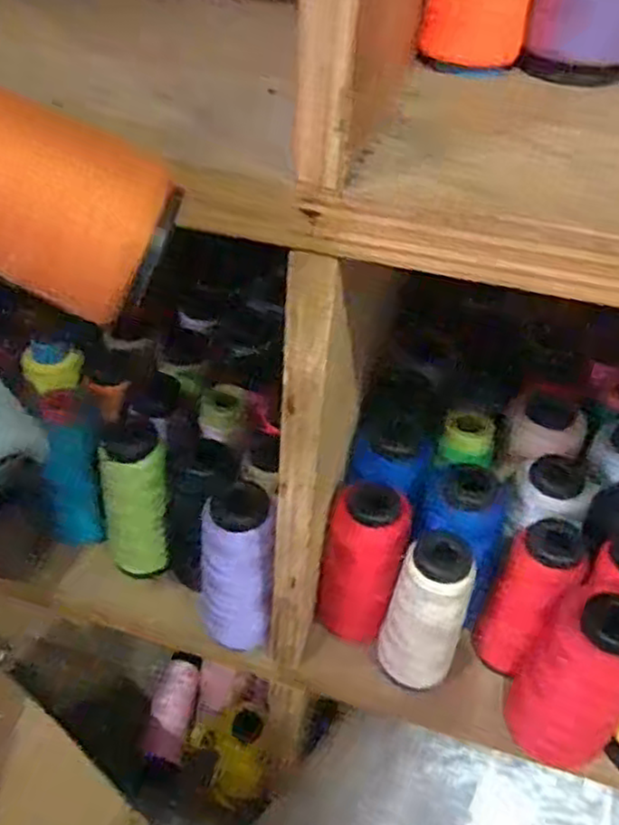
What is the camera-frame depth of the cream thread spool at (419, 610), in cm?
40.2
